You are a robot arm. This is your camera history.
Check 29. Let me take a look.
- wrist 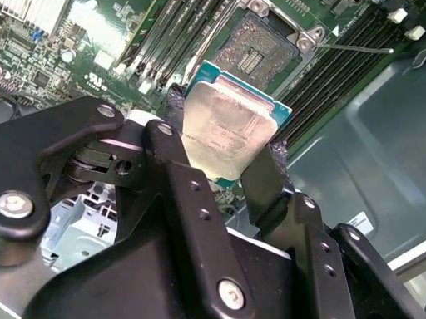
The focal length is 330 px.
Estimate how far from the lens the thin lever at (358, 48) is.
approximately 25.5 cm
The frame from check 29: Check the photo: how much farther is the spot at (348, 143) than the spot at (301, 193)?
approximately 13.5 cm
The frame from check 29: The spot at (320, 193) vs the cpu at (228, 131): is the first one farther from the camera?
yes
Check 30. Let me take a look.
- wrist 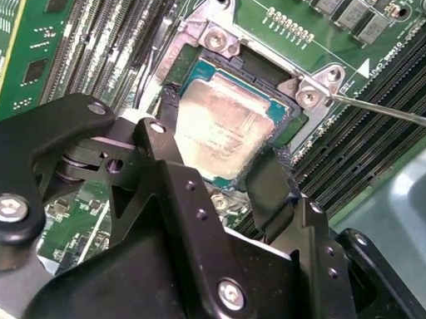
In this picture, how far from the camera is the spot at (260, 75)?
approximately 14.2 cm
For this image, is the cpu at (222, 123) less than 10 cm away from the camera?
no
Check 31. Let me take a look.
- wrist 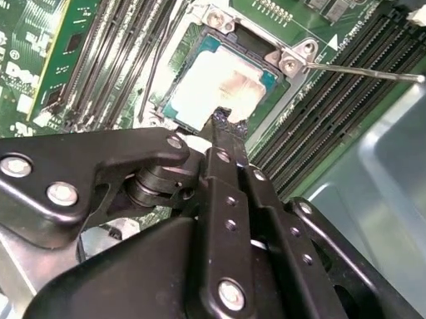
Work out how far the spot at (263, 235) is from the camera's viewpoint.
approximately 10.0 cm
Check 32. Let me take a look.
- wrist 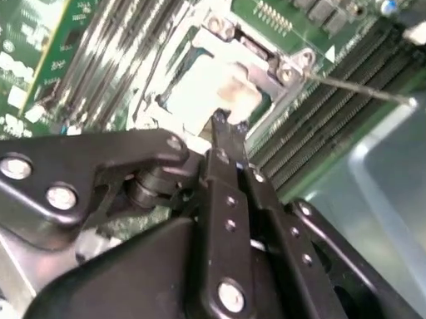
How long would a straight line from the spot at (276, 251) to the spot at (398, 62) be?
approximately 14.5 cm
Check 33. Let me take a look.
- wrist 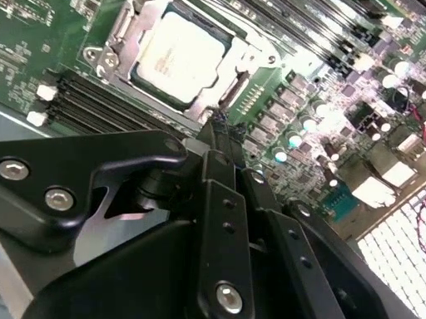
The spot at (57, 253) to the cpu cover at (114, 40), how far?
approximately 14.8 cm
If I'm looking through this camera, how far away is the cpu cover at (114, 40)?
approximately 18.6 cm
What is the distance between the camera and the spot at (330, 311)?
approximately 7.1 cm
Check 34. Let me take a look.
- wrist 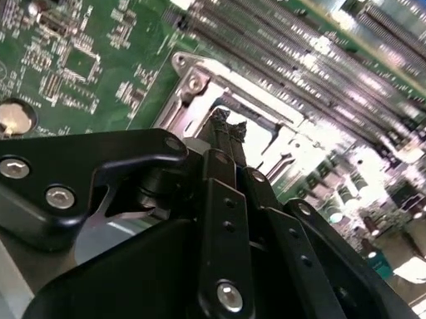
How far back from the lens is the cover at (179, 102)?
approximately 18.0 cm
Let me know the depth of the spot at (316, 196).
approximately 21.6 cm
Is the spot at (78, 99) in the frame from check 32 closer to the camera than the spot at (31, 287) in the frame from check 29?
no
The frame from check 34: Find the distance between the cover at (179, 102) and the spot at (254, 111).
approximately 4.2 cm
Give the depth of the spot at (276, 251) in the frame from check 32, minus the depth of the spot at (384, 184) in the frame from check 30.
-8.6 cm
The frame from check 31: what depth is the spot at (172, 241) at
approximately 7.7 cm
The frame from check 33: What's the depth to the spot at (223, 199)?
approximately 9.3 cm
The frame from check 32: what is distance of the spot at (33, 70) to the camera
approximately 18.2 cm
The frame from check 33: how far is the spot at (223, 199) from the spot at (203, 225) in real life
approximately 1.5 cm
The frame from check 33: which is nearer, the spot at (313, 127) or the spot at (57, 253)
the spot at (57, 253)
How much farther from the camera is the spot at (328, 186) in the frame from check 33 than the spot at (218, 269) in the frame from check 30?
18.6 cm
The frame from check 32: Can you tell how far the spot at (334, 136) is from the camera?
approximately 20.7 cm
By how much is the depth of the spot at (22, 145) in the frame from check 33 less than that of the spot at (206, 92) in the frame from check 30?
6.3 cm
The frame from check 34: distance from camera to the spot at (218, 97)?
approximately 17.7 cm
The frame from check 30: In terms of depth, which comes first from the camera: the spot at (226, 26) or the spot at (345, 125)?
the spot at (226, 26)
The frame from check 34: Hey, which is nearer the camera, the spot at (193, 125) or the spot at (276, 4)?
the spot at (276, 4)
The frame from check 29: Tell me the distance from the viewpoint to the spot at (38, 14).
approximately 23.3 cm
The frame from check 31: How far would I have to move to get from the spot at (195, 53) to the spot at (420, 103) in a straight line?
approximately 12.6 cm
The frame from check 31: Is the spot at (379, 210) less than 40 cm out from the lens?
yes
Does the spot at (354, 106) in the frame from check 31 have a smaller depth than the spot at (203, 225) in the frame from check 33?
no
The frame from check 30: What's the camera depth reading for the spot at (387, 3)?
approximately 12.7 cm
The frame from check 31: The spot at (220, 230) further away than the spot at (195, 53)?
no
